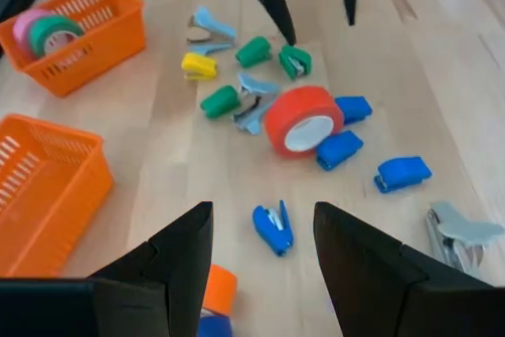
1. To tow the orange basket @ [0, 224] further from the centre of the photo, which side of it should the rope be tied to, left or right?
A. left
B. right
A
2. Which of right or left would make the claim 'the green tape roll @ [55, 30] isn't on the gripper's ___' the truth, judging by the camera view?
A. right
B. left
A
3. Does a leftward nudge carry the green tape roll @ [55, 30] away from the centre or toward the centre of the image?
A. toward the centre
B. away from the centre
B
